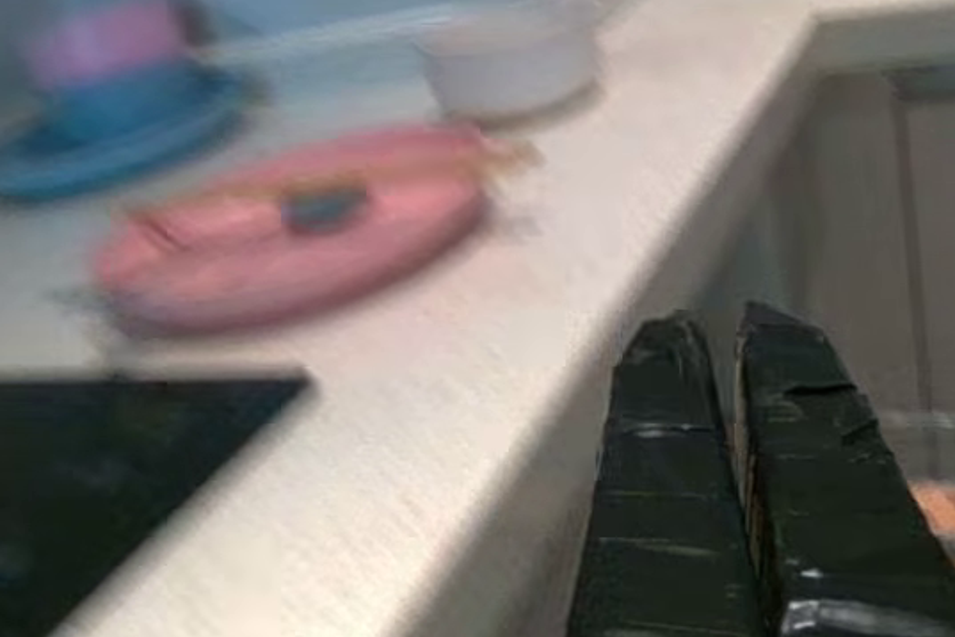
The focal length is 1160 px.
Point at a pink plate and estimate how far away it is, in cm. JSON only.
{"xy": [207, 271], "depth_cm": 52.9}
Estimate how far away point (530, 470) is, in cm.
36.5
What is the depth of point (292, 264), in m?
0.50
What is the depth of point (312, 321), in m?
0.48
